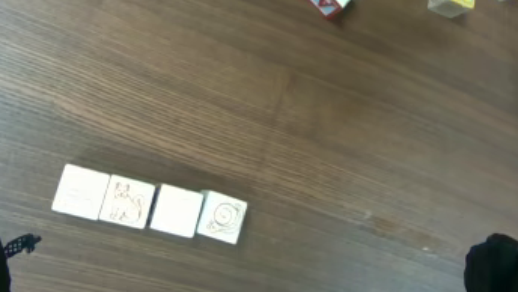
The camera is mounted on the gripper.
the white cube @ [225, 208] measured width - 3 cm
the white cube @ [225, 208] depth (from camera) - 34 cm
